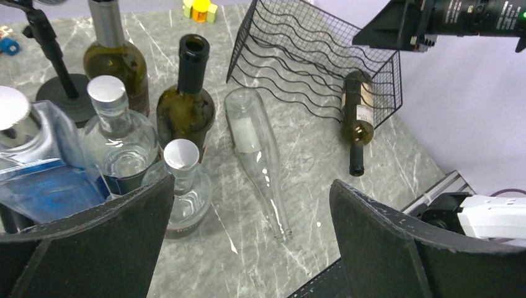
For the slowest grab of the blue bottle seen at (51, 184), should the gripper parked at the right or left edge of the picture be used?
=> Right.
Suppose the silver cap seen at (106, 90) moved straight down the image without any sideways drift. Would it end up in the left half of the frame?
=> Yes.
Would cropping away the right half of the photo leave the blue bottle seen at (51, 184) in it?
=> Yes.
